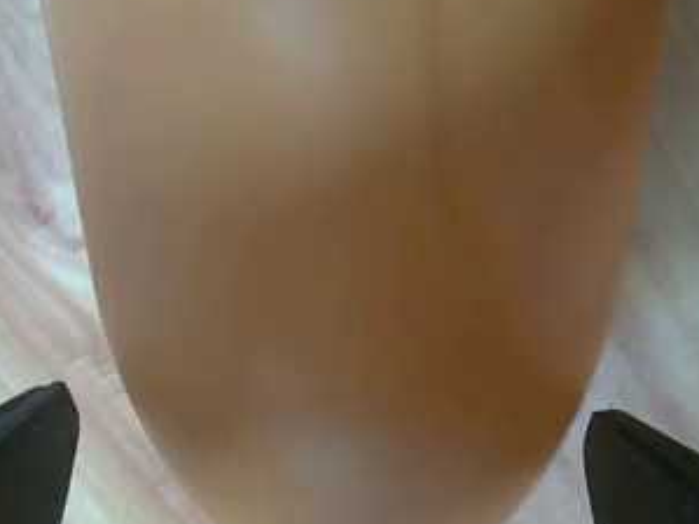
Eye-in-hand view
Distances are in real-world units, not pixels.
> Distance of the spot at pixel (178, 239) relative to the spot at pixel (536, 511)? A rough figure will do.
0.12m
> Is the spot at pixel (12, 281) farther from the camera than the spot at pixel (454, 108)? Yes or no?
yes
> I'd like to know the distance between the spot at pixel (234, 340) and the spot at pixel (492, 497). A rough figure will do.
0.04m
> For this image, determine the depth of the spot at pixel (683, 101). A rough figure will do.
0.17m
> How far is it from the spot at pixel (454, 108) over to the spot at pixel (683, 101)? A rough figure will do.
0.09m
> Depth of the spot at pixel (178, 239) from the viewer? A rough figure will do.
0.11m
